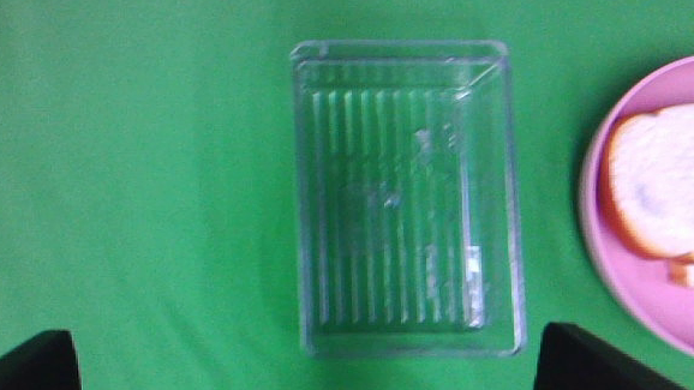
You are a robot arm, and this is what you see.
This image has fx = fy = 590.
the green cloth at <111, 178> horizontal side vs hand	left
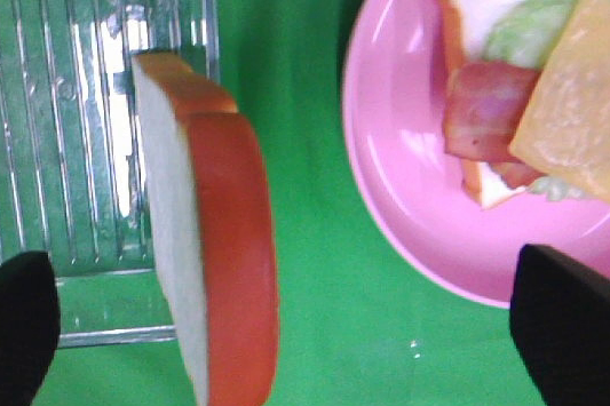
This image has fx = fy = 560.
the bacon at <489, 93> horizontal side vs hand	right
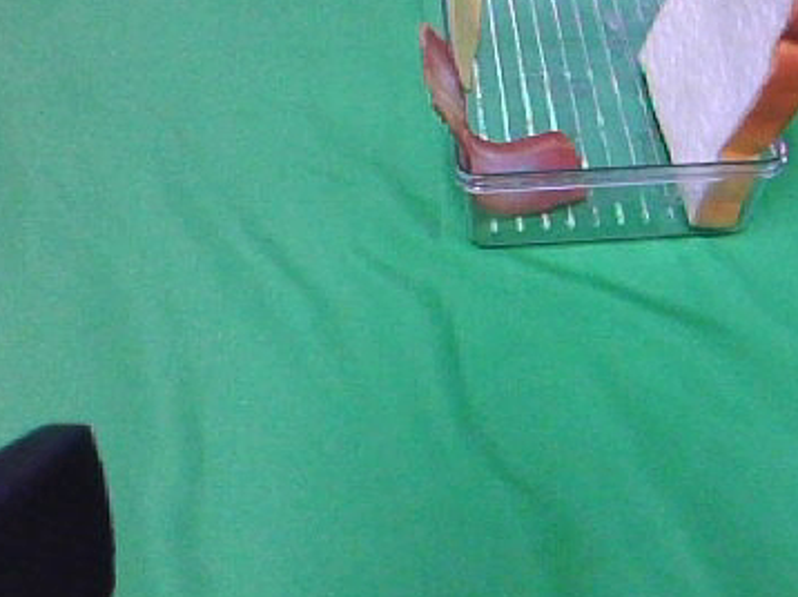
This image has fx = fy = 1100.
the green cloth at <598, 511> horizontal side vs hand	right
